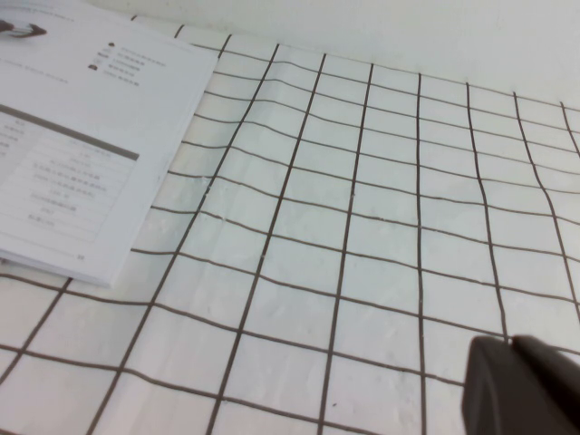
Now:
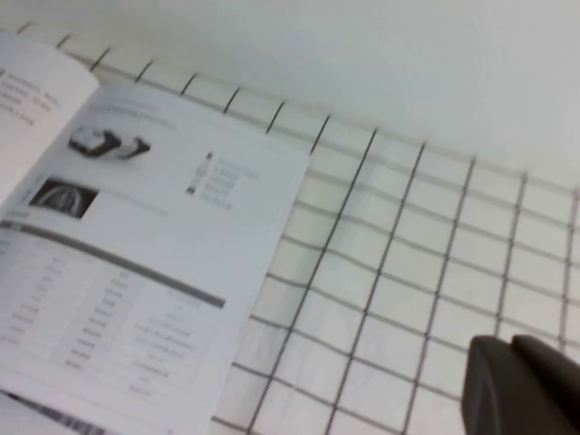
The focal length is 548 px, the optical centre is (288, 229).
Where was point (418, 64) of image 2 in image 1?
out of view
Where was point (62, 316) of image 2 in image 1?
out of view
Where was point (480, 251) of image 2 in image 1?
[394, 123]
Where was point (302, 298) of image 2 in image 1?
[223, 155]
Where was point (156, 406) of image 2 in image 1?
[65, 234]
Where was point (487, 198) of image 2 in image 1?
[392, 88]
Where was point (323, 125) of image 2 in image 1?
[226, 41]
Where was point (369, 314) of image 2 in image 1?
[294, 167]
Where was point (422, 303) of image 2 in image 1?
[345, 157]
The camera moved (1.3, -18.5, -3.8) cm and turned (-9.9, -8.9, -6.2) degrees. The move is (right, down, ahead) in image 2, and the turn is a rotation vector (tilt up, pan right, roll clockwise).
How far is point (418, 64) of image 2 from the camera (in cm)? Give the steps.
Same point in image 1: out of view, so can't triangulate
Depth: about 48.3 cm
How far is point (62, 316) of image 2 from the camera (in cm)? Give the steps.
Same point in image 1: out of view, so can't triangulate
Depth: about 38.2 cm
